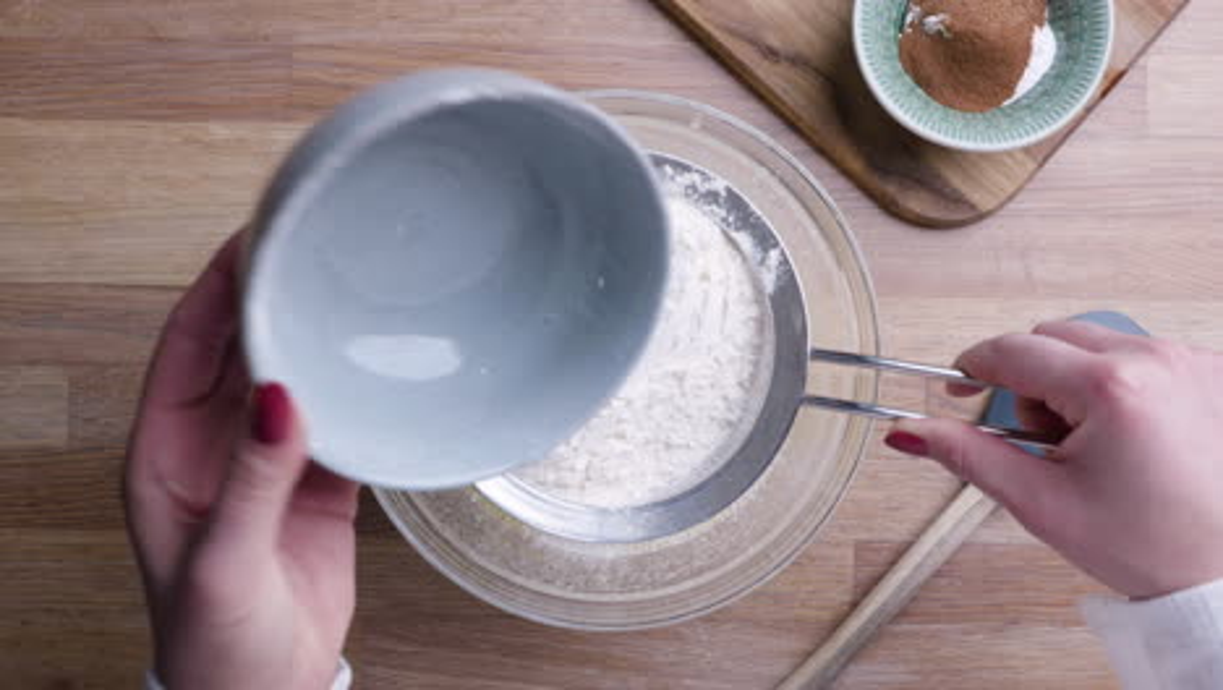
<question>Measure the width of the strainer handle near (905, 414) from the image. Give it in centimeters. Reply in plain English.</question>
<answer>roughly 2.0 centimetres</answer>
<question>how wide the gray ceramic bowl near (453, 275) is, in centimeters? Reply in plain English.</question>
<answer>It's about 14.0 centimetres across.</answer>
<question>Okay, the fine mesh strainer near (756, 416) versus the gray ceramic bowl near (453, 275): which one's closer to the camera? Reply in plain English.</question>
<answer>Pretty sure it's the gray ceramic bowl.</answer>
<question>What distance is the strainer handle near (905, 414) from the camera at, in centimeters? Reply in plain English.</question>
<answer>Close to 64.2 centimetres.</answer>
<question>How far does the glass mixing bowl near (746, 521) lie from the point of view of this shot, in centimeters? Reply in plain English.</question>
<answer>Looks like 68.9 centimetres.</answer>
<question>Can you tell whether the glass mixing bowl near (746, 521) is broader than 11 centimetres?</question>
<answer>yes</answer>
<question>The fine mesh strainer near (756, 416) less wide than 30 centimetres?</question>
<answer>yes</answer>
